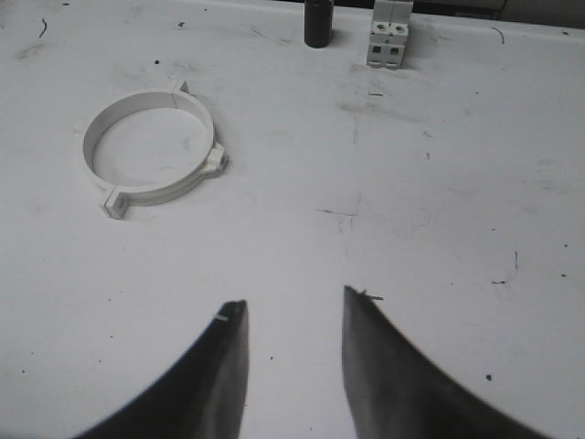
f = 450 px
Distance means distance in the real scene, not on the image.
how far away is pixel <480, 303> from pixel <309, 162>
18.3 cm
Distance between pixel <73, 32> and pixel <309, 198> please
34.4 cm
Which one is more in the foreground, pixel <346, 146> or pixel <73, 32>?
pixel <346, 146>
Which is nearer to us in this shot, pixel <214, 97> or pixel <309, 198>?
pixel <309, 198>
